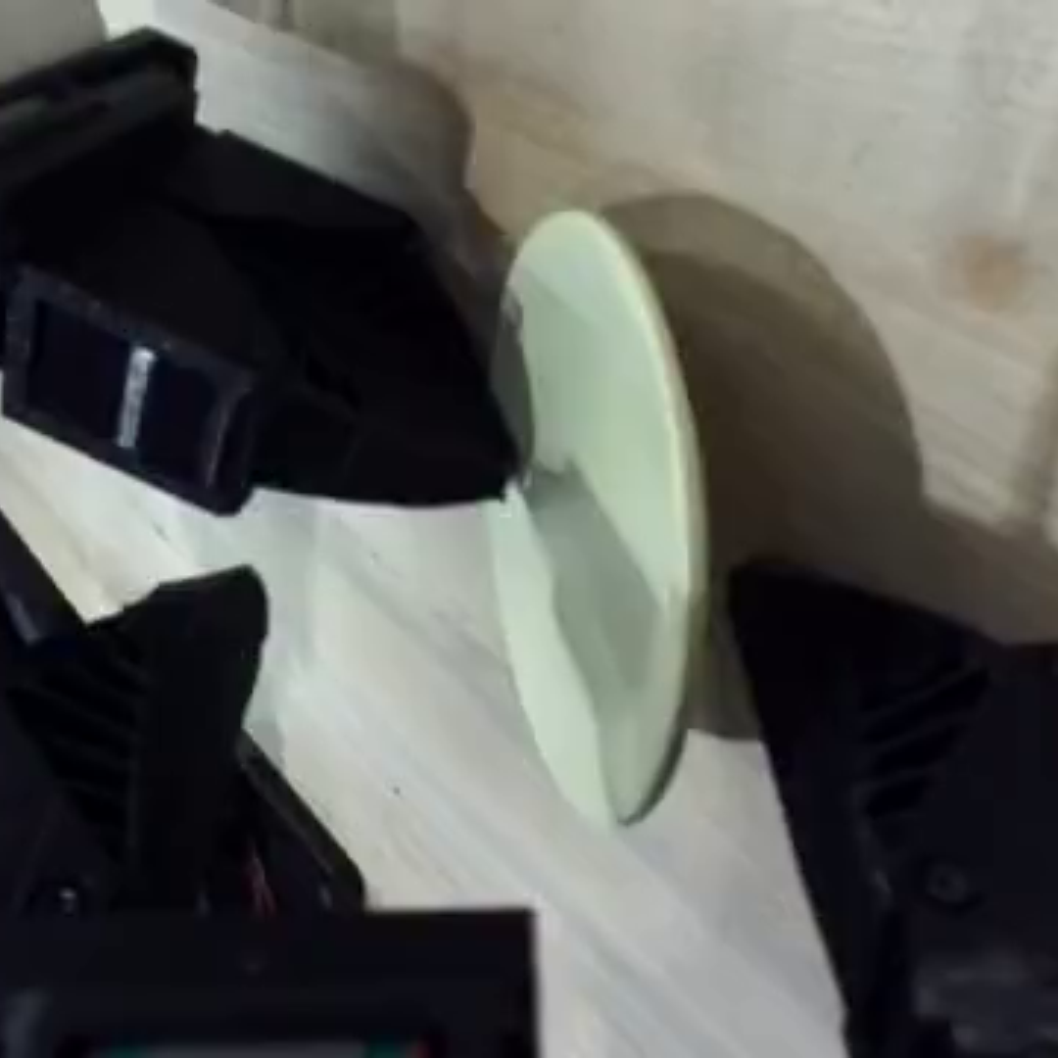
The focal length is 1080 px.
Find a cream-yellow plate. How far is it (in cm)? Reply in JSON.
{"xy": [598, 524], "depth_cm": 19.4}
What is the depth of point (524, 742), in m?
0.29
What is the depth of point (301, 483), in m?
0.22
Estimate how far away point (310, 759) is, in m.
0.42
